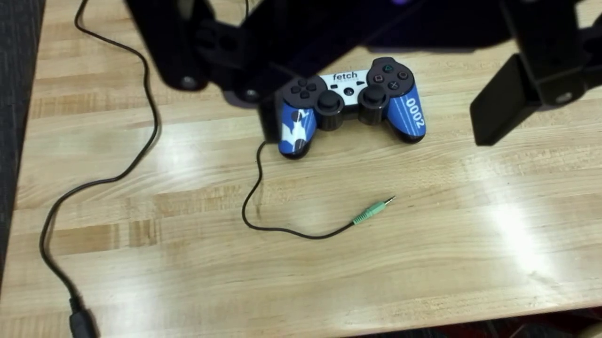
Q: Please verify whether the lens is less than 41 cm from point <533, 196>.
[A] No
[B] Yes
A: B
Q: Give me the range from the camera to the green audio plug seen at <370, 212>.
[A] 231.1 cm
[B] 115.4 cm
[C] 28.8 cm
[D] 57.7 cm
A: C
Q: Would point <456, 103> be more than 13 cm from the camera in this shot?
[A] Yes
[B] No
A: A
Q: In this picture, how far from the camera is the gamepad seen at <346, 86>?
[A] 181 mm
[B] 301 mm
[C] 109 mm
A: B
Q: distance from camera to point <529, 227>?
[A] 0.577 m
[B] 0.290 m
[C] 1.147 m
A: B
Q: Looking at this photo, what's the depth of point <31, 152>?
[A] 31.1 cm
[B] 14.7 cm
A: A
